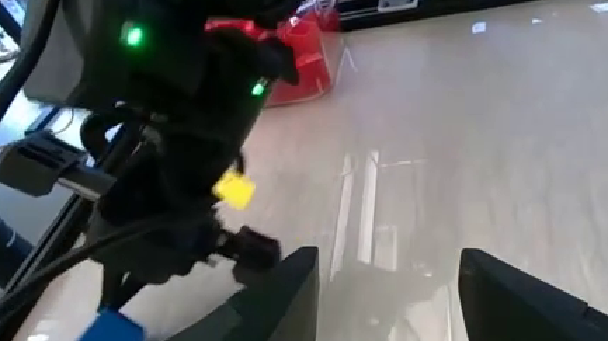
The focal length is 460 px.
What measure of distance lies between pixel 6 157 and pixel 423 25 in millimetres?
456

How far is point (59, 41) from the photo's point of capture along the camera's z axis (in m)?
0.196

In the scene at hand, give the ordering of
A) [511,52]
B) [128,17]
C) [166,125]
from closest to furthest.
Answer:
[128,17], [166,125], [511,52]

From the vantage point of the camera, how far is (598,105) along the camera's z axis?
14.69 inches

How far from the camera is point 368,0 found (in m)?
0.620

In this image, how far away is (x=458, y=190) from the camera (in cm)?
35.4

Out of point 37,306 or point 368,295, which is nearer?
point 368,295

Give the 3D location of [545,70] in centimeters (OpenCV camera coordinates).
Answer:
(23.3, -9.6, 42.7)

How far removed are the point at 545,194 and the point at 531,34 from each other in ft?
0.750

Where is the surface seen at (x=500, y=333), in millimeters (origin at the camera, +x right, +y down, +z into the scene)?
(36, 30, 79)

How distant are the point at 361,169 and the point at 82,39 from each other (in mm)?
263

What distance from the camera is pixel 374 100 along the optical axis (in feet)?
1.554

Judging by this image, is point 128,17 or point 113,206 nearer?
point 128,17

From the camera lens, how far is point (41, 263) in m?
0.420

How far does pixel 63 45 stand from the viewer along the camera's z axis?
195 mm

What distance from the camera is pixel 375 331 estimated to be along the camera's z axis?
11.45 inches

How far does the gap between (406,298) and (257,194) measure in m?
0.178

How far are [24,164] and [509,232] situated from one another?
12.27 inches

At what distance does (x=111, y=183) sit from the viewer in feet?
0.936

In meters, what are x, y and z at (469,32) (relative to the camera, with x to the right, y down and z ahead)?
(0.189, -0.156, 0.512)

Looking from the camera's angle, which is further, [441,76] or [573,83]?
[441,76]

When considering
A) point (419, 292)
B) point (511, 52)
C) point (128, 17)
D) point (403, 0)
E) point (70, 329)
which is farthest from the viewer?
point (403, 0)

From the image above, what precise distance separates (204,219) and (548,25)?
42.8cm
